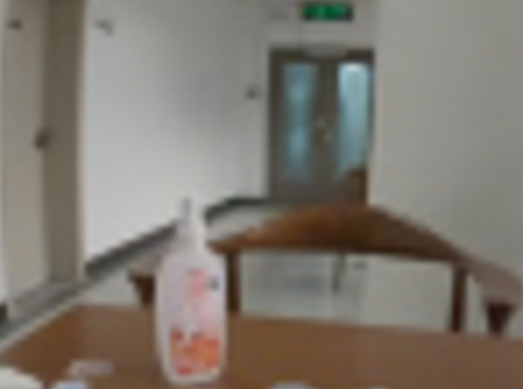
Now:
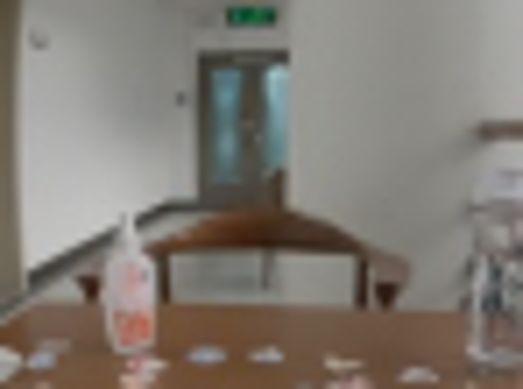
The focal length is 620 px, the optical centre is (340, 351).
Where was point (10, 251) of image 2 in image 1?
[69, 239]
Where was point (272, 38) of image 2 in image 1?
[348, 34]
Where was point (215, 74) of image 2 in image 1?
[287, 68]
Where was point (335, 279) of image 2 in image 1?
[429, 291]
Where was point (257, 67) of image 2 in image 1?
[332, 63]
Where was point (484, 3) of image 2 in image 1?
out of view
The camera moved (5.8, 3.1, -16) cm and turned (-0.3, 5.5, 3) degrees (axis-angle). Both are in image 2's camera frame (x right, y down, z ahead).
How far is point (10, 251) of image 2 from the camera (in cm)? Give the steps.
In image 1: (69, 239)
Lens distortion: too large to triangulate
Estimated depth ≈ 346.5 cm
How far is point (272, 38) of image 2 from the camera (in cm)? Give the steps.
In image 1: (348, 34)
Lens distortion: too large to triangulate
Estimated depth ≈ 659.6 cm
